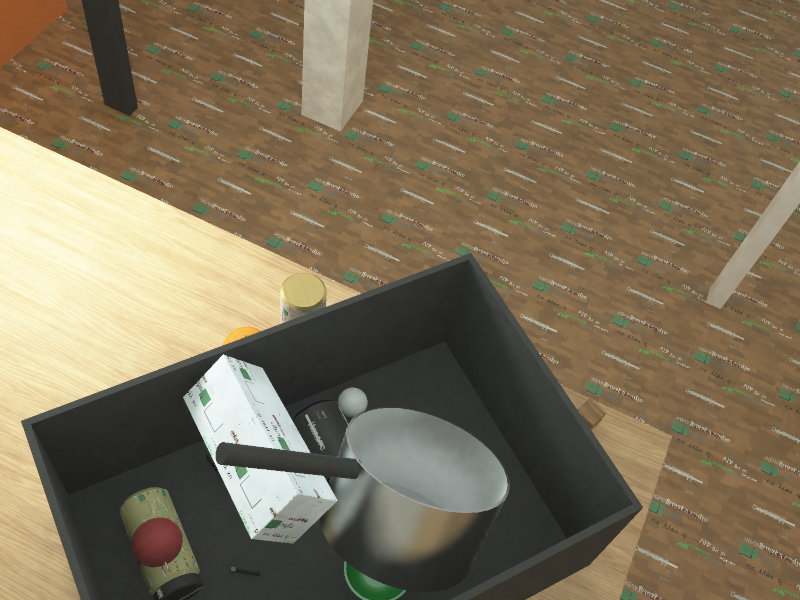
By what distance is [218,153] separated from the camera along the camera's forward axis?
8.964 feet

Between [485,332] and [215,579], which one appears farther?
[485,332]

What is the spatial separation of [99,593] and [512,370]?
1.933ft

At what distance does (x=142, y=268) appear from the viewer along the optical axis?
4.619 ft

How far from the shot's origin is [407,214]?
105.58 inches

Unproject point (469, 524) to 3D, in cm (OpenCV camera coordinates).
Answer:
(7.5, 24.3, 96.8)

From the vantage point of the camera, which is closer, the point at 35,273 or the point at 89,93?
the point at 35,273

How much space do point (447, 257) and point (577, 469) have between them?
1.51m

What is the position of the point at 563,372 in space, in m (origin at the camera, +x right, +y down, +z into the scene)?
(0.445, 0.197, 2.436)

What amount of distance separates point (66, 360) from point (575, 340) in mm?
1542

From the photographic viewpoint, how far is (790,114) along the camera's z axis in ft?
10.23

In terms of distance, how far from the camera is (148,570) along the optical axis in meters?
1.10

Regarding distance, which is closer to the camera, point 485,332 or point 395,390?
point 485,332

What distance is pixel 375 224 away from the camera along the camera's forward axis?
8.685 ft

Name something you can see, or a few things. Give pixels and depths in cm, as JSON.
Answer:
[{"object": "box", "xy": [260, 421], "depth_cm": 101.3}, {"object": "ball", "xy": [352, 402], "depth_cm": 127.1}]

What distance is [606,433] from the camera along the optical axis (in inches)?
52.65

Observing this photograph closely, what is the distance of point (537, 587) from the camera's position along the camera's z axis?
45.16 inches

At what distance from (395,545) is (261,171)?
191.0 cm
